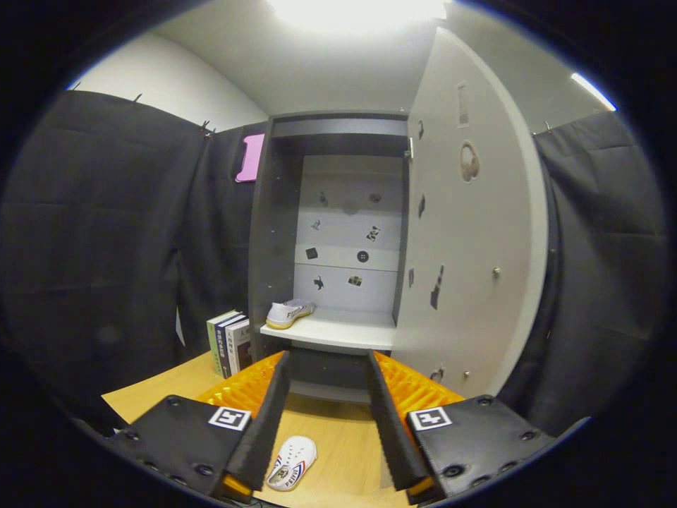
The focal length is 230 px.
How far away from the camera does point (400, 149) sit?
619 mm

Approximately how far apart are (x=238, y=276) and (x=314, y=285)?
0.403 meters

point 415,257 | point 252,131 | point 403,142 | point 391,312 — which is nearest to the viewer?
point 415,257

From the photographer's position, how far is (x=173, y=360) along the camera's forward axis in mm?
826

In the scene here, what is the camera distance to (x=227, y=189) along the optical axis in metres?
0.939

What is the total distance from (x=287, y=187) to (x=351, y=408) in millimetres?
765

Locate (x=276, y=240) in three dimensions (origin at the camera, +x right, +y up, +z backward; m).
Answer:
(-0.167, 0.044, -0.611)

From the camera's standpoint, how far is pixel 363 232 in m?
0.760

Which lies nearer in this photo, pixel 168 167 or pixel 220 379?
pixel 220 379

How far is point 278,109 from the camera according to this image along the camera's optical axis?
1.750 meters

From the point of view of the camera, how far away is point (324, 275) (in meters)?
0.772

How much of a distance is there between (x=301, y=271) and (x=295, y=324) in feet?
0.851

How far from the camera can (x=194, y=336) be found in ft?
3.186

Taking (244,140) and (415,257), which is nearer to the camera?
(415,257)

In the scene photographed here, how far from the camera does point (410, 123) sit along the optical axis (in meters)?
0.437

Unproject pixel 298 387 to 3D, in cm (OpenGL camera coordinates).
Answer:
(-10.1, -39.1, -49.3)

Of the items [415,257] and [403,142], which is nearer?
[415,257]

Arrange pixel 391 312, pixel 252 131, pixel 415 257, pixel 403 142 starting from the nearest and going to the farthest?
1. pixel 415 257
2. pixel 403 142
3. pixel 391 312
4. pixel 252 131

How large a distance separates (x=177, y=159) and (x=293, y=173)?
0.712 metres

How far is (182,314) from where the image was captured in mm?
955

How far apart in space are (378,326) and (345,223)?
15.58 inches

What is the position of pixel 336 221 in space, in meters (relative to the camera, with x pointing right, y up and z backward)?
(-0.008, 0.125, -0.774)

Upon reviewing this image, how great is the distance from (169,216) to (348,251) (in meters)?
0.870
